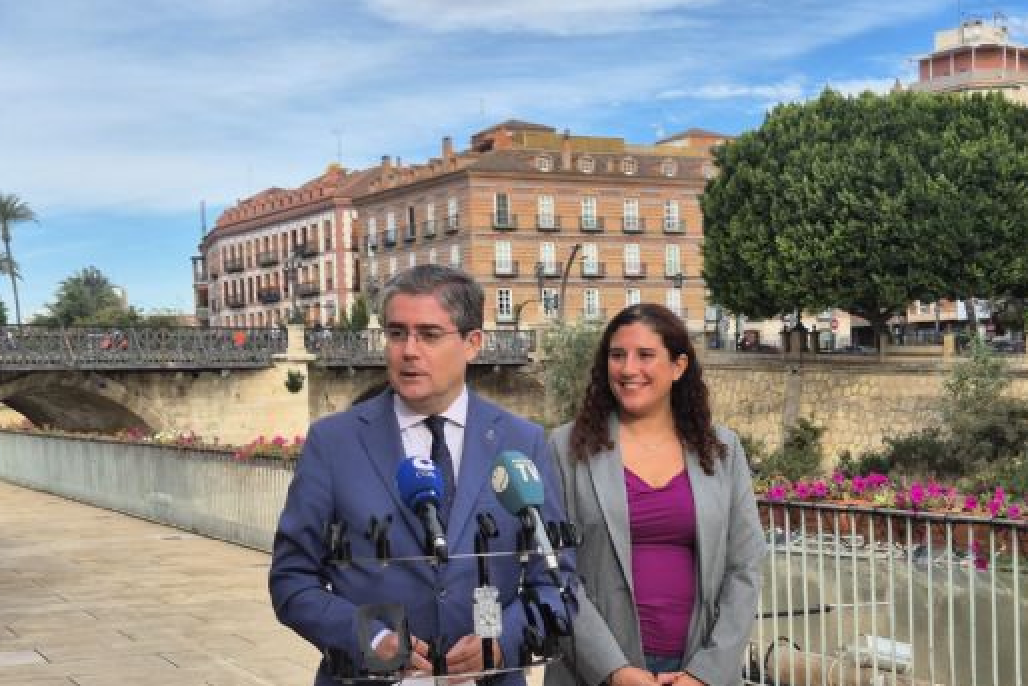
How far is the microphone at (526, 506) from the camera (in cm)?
296.9
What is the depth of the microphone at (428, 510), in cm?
292.2
